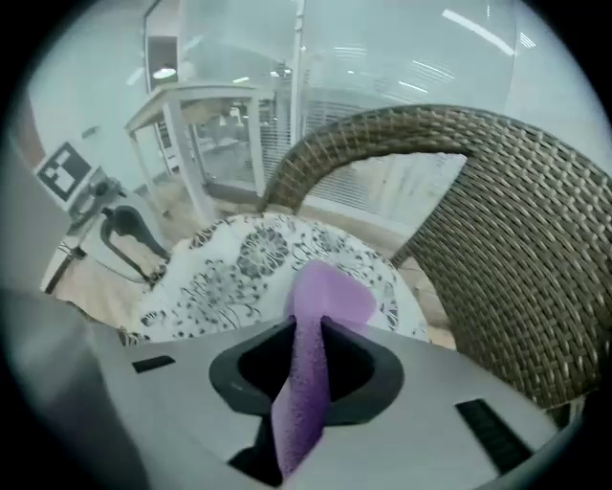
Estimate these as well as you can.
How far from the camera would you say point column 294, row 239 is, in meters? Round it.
Roughly 0.25 meters.
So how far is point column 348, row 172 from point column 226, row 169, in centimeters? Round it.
I'd say 101 centimeters.
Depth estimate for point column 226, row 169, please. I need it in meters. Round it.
Its depth is about 1.07 meters.
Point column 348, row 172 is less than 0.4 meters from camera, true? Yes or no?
no
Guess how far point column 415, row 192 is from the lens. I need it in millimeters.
That's 750 millimeters.
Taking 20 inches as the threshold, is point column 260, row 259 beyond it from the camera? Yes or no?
no
